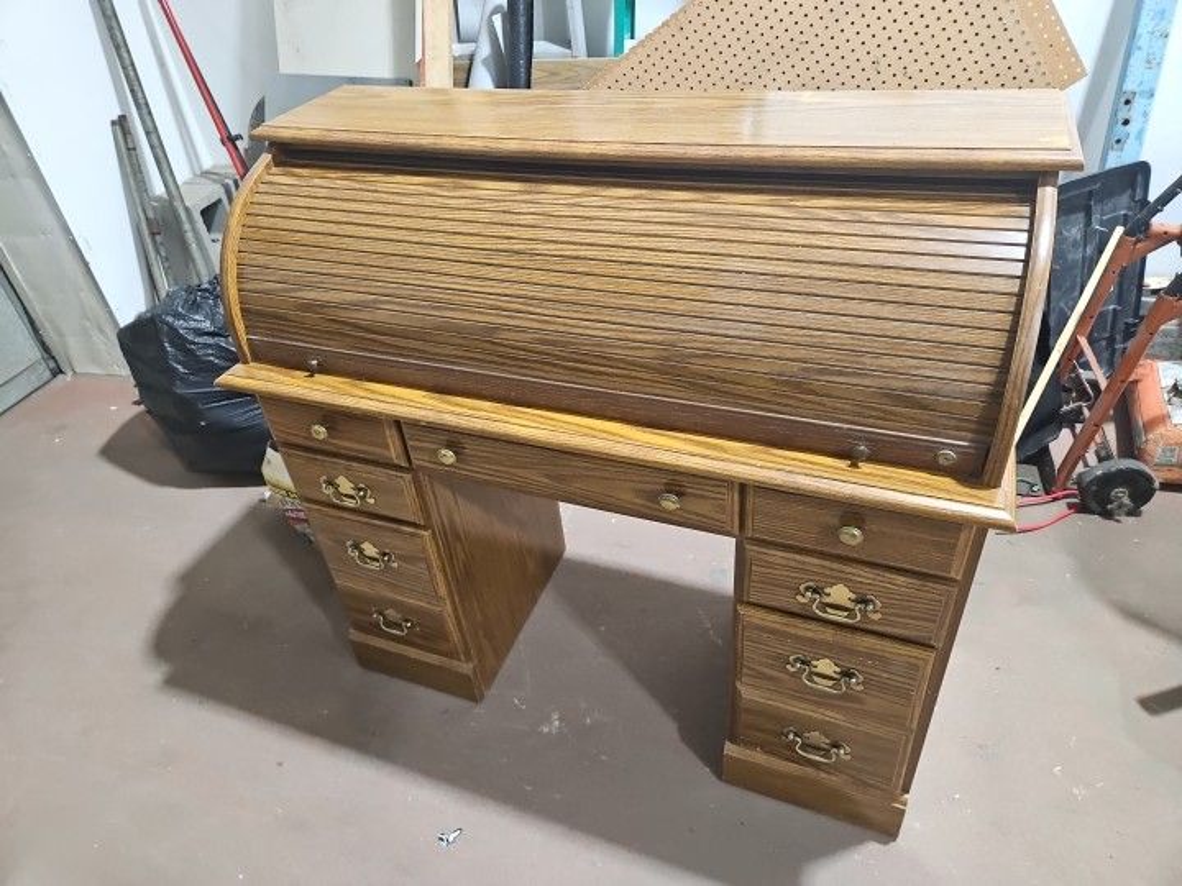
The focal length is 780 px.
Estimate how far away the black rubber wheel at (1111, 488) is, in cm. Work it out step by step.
Edges: (1075, 487), (1158, 487)
Actual size ≈ 23.4 cm
Size in the image = 1158 - 1075 = 83 px
Depth = focal length · actual size / size in the image = 780 · 23.4 / 83 = 219.9 cm
